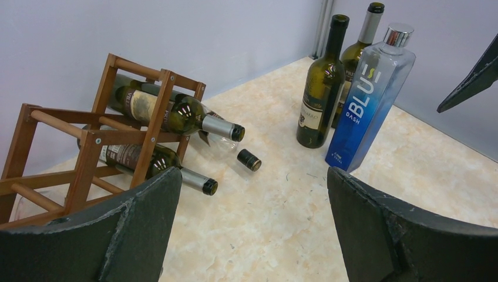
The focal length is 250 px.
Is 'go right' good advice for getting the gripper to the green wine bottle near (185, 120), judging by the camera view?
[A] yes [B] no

[B]

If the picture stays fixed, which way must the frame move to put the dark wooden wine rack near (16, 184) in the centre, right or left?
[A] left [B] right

[A]

